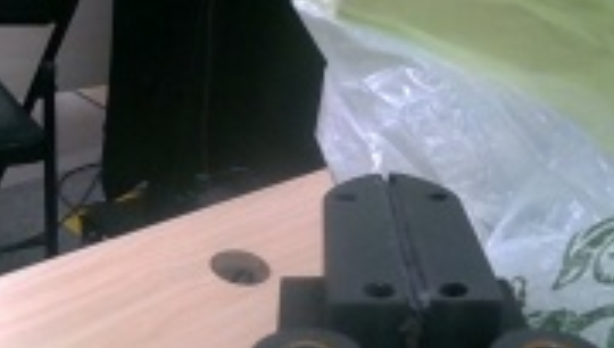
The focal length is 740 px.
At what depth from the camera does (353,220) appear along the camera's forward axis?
10.6 cm

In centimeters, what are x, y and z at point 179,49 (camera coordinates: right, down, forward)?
(-28.5, -27.7, 166.0)

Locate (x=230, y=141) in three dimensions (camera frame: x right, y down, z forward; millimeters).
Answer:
(-190, -80, 1845)

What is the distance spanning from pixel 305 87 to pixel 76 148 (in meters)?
0.750

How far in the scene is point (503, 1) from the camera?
18.2cm

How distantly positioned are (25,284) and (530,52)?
43.5 cm

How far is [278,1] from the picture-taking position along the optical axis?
5.423 feet

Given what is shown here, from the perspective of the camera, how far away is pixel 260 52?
1.724m

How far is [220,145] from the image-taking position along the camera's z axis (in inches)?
72.53

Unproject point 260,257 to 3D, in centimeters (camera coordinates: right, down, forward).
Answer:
(-3.8, 7.0, 61.8)

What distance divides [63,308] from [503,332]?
47.0 cm

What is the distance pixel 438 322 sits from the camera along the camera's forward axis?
3.19 inches

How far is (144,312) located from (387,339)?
464 mm

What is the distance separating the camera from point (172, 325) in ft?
1.689

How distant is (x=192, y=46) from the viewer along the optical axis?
1680 millimetres

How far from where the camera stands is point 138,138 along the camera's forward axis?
1.705 metres
